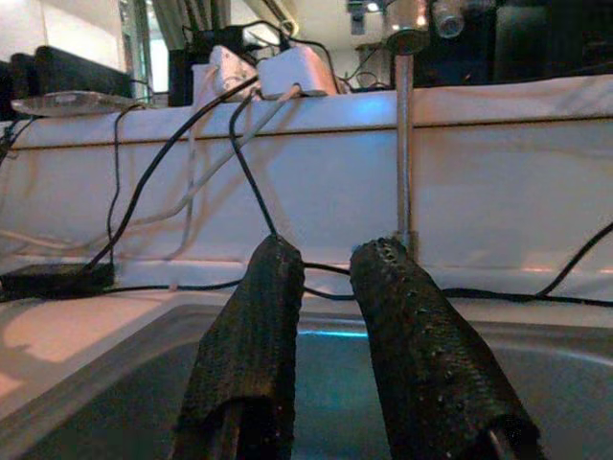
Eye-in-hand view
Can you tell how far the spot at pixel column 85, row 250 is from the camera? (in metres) About 0.546 m
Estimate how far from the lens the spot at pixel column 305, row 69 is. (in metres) About 0.402 m
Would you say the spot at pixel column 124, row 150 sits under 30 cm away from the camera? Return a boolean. False
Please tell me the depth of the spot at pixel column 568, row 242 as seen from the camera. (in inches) About 15.9 in
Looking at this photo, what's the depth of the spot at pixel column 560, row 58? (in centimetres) About 41.3 cm
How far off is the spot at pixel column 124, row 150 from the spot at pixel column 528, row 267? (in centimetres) About 50.9 cm
